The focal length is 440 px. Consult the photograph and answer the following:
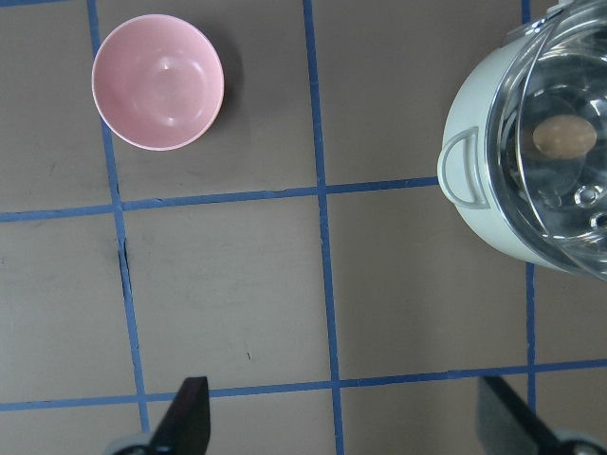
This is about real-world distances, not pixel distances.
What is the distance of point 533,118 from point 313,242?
0.27m

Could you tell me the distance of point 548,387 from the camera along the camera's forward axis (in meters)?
0.54

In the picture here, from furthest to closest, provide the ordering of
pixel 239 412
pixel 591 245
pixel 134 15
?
pixel 239 412 → pixel 134 15 → pixel 591 245

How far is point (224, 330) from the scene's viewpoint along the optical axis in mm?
531

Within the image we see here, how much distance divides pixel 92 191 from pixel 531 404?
588 mm

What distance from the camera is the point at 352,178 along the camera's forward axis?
0.51m

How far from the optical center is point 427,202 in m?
0.51

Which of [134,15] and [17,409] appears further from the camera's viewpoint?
[17,409]

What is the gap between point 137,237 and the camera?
517 millimetres

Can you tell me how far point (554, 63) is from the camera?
43.8cm

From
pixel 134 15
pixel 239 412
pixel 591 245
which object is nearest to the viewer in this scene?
pixel 591 245

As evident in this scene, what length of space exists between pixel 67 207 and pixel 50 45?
18.3 cm

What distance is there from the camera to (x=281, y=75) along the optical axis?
1.623 feet

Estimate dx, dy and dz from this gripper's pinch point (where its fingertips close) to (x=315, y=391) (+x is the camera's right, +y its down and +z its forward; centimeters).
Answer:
(-0.2, 14.4, 37.9)

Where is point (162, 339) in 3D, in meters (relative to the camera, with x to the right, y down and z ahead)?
(-0.176, 0.138, 0.533)

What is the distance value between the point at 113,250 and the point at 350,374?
0.32 metres

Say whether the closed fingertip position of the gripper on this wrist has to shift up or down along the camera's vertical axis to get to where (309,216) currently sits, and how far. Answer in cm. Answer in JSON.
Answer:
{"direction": "up", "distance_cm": 7.0}

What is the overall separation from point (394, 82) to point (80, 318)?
464 mm

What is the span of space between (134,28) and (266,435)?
48.9 cm

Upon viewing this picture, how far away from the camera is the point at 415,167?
1.660ft

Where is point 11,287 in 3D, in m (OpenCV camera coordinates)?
(-0.356, 0.073, 0.526)

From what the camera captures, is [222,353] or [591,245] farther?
[222,353]

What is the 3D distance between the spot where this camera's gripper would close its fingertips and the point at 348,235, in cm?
36.1

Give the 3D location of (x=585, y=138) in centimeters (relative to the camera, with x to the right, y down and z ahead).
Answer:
(27.3, -8.6, 43.0)

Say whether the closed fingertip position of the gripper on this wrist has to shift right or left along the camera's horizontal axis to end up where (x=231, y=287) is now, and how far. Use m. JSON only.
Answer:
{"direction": "left", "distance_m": 0.102}

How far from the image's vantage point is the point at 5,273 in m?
0.52

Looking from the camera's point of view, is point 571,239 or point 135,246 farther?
point 135,246
